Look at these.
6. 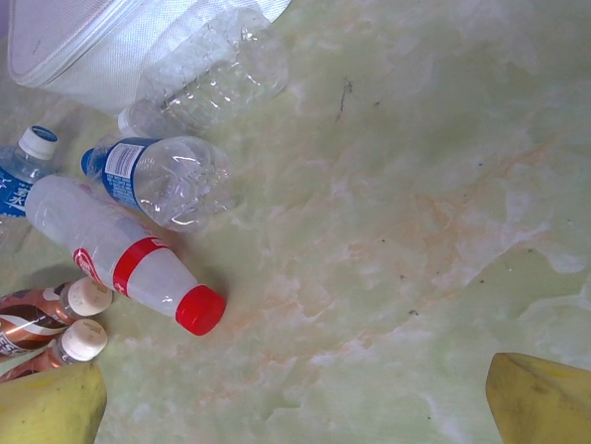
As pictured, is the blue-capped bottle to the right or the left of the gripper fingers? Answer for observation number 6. left
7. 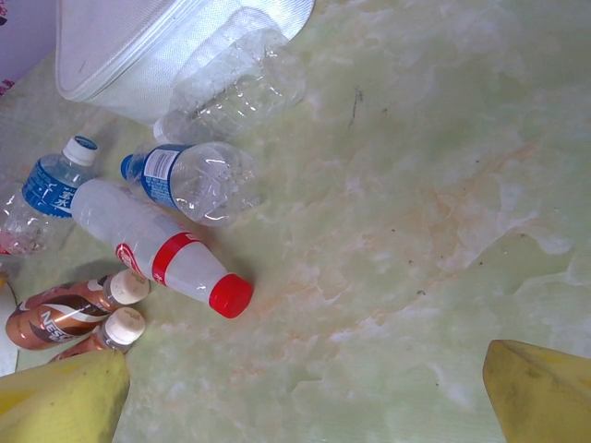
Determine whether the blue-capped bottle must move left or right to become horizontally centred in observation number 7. right
